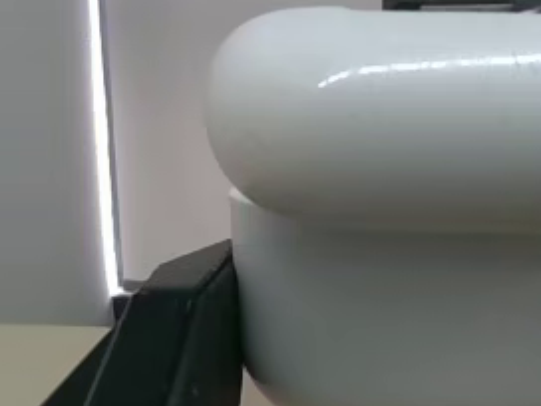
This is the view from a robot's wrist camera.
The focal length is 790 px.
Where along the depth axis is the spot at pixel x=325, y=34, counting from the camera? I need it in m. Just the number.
0.077
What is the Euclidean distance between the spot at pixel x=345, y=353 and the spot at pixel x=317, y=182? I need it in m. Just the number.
0.024
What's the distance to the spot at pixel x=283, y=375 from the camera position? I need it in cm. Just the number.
9.2
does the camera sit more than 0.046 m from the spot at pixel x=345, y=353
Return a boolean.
true
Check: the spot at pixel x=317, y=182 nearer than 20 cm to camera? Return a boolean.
true
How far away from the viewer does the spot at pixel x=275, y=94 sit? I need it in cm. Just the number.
7.5
